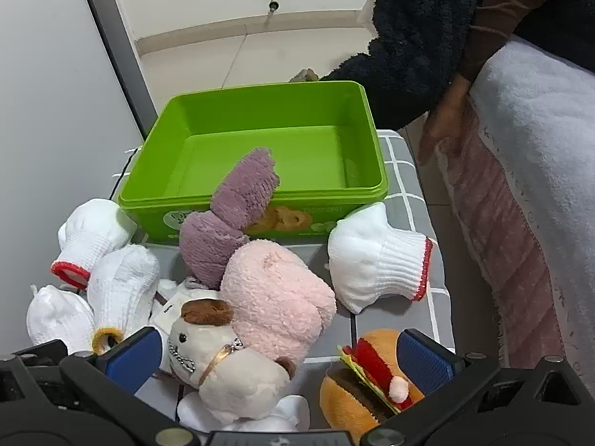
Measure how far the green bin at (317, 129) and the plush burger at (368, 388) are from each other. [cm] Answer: Approx. 35.2 centimetres.
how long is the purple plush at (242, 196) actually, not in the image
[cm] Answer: Approx. 6.6 centimetres.
